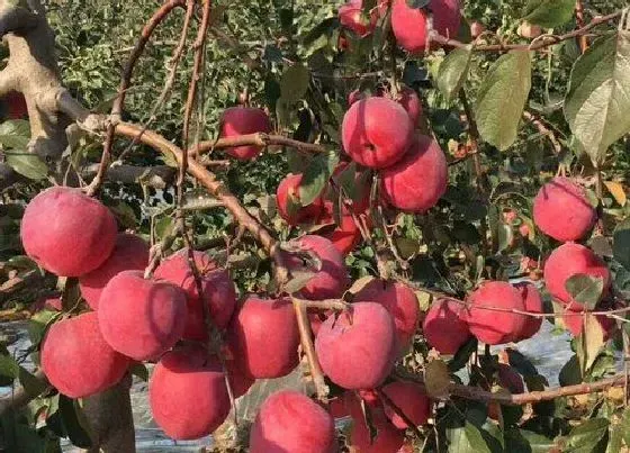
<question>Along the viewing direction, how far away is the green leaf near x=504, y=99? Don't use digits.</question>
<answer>One hundred nineteen centimetres</answer>
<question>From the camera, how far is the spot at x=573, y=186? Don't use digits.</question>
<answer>One hundred sixty-five centimetres</answer>
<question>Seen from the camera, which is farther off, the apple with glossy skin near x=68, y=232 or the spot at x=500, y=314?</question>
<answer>The spot at x=500, y=314</answer>
